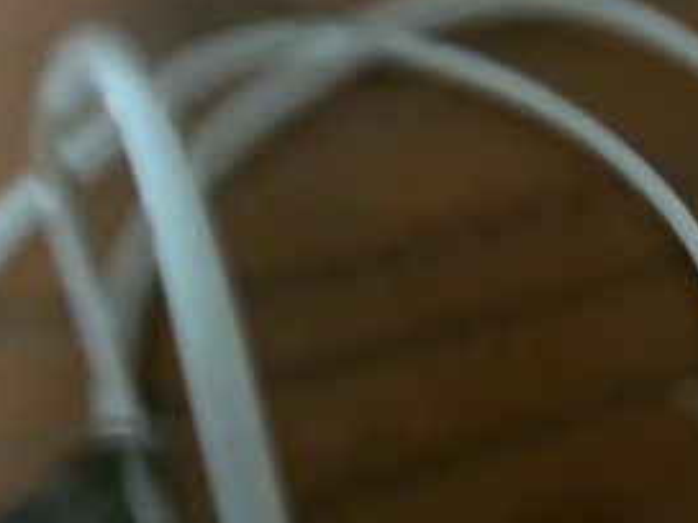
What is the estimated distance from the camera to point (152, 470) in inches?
4.76

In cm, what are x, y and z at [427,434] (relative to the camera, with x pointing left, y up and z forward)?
(-1.1, -2.4, 11.5)

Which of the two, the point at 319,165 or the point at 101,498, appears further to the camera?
the point at 319,165

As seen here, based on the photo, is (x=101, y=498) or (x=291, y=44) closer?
(x=101, y=498)

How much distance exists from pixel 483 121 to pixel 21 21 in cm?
7.1

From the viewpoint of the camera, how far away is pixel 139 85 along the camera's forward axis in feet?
0.401

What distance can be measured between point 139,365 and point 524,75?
68 millimetres

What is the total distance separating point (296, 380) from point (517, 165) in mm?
43

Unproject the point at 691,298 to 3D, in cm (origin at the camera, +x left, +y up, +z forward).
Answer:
(-4.7, -0.5, 11.1)

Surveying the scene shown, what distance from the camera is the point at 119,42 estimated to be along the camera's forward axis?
0.126m

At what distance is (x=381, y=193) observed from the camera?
4.67 inches

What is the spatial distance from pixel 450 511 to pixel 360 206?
1.72 inches

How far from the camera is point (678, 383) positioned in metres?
0.110

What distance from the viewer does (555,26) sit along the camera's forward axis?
11.6cm

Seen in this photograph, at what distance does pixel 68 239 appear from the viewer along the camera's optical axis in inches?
4.94

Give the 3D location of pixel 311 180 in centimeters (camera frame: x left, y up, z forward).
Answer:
(0.5, 1.2, 12.0)

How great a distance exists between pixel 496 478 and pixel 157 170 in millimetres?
63

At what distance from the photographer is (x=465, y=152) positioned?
11.7 centimetres

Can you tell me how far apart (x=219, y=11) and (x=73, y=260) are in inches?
1.66

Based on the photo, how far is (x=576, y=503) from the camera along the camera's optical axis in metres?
0.111
